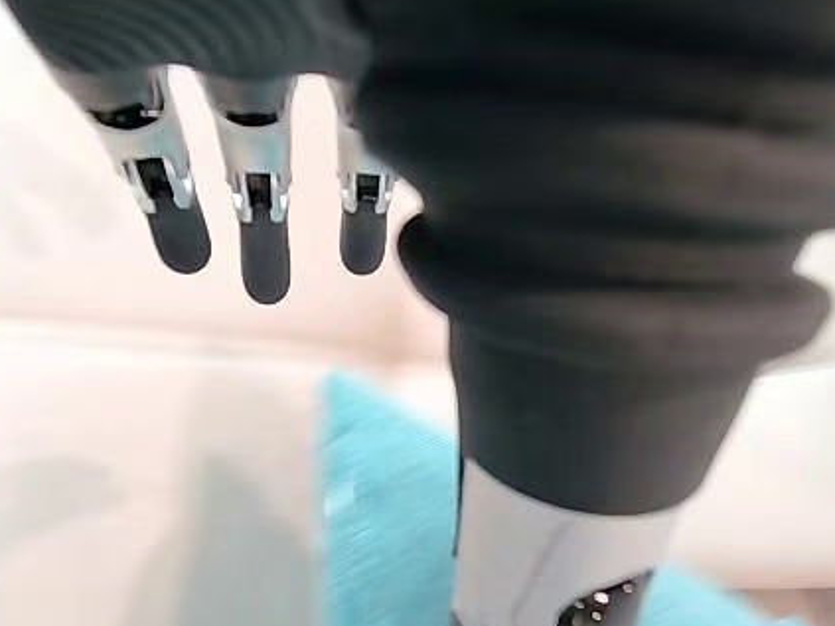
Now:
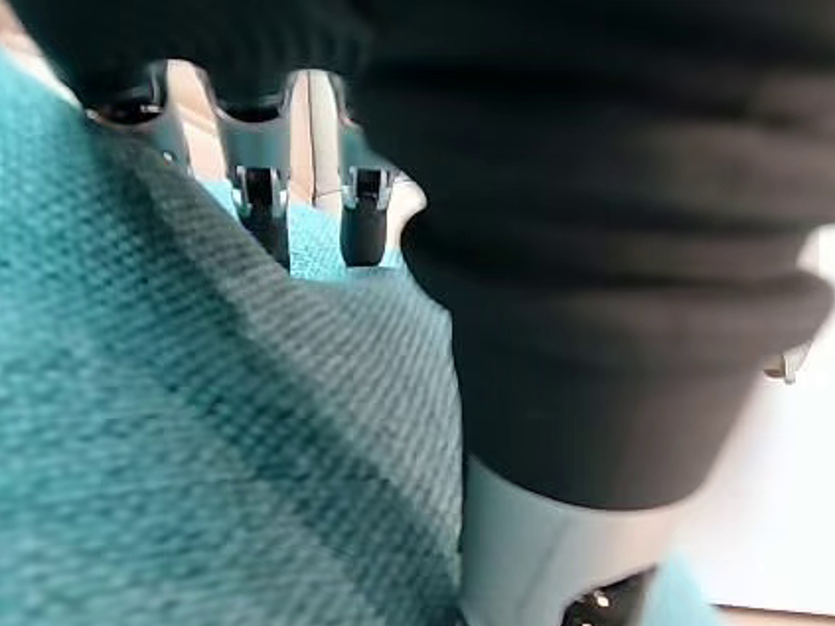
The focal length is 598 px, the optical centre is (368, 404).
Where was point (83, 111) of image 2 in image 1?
on the gripper
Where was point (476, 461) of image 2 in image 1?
on the gripper
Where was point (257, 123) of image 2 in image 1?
on the gripper
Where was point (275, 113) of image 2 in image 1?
on the gripper
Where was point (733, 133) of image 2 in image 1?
on the gripper
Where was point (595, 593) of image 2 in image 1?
on the gripper
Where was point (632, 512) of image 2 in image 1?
on the gripper
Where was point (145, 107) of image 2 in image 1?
on the gripper
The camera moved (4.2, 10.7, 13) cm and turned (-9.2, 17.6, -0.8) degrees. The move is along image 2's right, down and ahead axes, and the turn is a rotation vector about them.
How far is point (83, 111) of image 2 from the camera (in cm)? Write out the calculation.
Same point in image 1: it moves with the camera, so can't triangulate
Depth ~ 10.8 cm
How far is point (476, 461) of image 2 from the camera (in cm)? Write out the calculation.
Same point in image 1: it moves with the camera, so can't triangulate
Depth ~ 7.4 cm
